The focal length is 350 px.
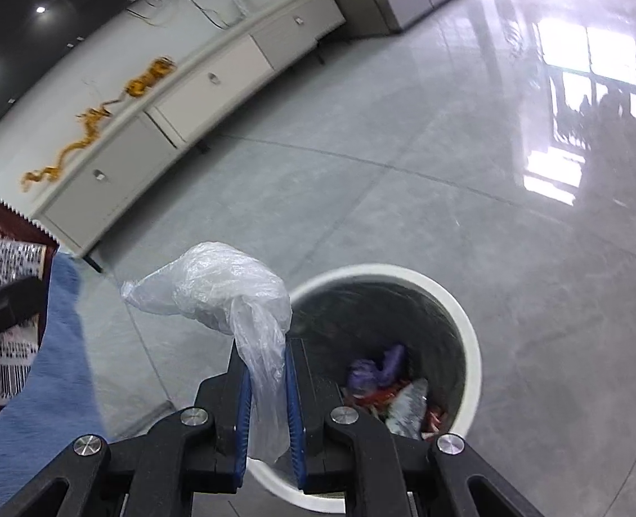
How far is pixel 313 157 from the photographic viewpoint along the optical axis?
1.097m

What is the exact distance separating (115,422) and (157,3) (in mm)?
1802

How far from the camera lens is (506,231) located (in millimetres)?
629

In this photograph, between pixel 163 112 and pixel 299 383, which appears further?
pixel 163 112

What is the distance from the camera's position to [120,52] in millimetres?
1221

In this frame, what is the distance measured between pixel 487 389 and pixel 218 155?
4.581ft

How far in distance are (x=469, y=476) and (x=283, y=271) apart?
0.773 m

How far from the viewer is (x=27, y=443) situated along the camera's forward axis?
0.560 feet

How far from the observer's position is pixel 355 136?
3.534 feet

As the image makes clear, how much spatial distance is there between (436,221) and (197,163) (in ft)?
3.943

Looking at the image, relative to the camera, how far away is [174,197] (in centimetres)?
139.9

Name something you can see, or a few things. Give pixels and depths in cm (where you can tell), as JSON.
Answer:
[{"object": "wrapper", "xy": [13, 351], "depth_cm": 11.0}, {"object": "crumpled clear plastic bag", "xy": [215, 286]}, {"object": "bin", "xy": [468, 339], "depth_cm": 28.3}]

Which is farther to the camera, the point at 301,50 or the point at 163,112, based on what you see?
the point at 301,50

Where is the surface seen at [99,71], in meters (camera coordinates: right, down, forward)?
(-0.972, -0.885, 1.192)

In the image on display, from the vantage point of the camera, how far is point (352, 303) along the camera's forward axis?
40.5cm

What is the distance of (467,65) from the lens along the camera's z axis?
1.095 metres

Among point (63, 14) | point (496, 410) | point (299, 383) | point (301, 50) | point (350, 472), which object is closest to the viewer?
point (350, 472)

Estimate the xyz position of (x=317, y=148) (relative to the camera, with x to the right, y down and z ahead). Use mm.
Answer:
(6, -368, 1124)
